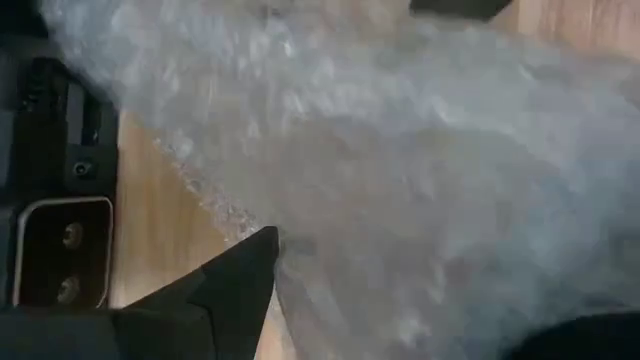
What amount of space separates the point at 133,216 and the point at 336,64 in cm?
11.7

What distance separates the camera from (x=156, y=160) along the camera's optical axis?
0.479 ft

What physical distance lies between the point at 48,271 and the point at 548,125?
203mm

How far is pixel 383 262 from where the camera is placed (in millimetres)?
131

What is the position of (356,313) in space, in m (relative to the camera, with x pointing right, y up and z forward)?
(0.015, -0.053, 0.131)

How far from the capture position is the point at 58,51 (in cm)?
13.0

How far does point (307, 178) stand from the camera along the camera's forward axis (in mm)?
144

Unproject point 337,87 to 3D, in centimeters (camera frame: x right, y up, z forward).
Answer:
(0.8, 4.4, 15.3)

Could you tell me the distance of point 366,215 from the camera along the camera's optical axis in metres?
0.14

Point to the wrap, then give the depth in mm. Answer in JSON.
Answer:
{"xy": [401, 150], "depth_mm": 145}

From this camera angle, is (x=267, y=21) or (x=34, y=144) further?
(x=267, y=21)

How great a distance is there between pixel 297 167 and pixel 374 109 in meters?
0.04

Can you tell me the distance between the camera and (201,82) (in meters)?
0.15

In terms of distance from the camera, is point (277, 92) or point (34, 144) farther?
point (277, 92)

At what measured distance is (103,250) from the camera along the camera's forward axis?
0.13m

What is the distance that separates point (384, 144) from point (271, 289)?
3.27 inches

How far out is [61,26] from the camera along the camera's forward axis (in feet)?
0.44
